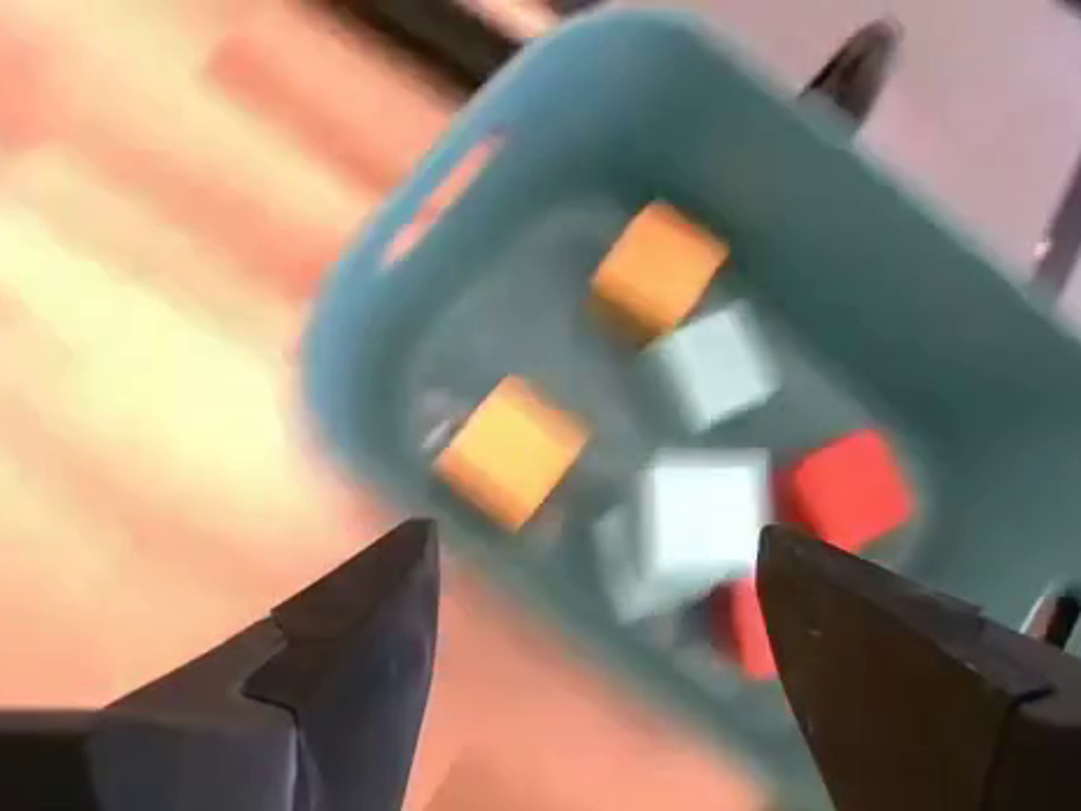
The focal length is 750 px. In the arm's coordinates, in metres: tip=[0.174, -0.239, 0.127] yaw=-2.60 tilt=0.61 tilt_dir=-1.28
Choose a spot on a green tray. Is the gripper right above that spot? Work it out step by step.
Green tray: pixel (947, 350)
Where the gripper would land: (497, 577)
Offset right in the picture ~ 0.125 m
Offset up in the picture ~ 0.065 m
Picture right, in the arm's axes = (cos(yaw), sin(yaw)) = (cos(-2.60), sin(-2.60)) = (-0.857, -0.516)
Picture up, in the arm's axes = (-sin(yaw), cos(yaw)) = (0.516, -0.857)
Move = offset right * picture right + offset up * picture up = 0.125 * (-0.857, -0.516) + 0.065 * (0.516, -0.857) = (-0.074, -0.120) m
Target = tip + move = (0.174, -0.239) + (-0.074, -0.120) = (0.100, -0.359) m
Distance to move = sqrt((-0.074)**2 + (-0.120)**2) = 0.141 m
Lined up (within 0.02 m)? 0.141 >= 0.02, so no
